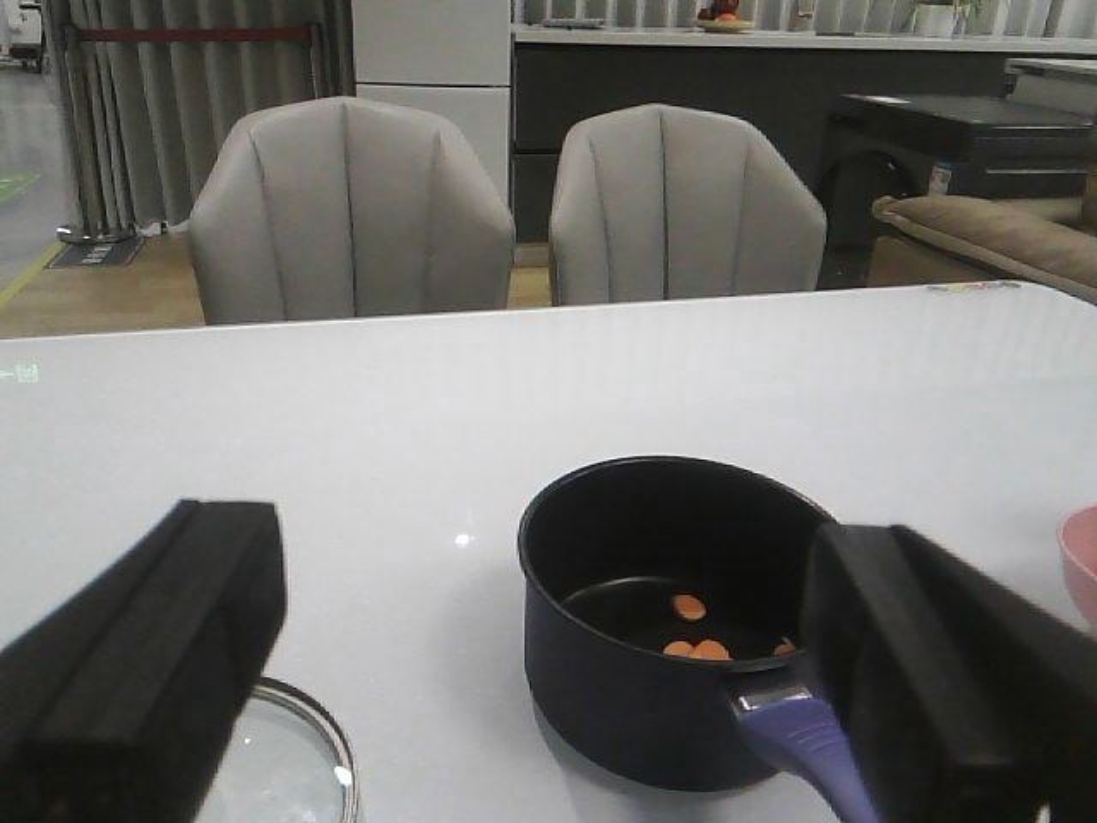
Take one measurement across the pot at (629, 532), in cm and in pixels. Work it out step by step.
True size: about 17.4 cm
Edge pixels: (659, 456), (706, 789)
Size in the image = sqrt((706 - 659)^2 + (789 - 456)^2) = 336 px
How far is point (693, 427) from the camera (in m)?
0.722
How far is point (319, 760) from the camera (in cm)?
40.0
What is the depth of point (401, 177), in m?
1.341
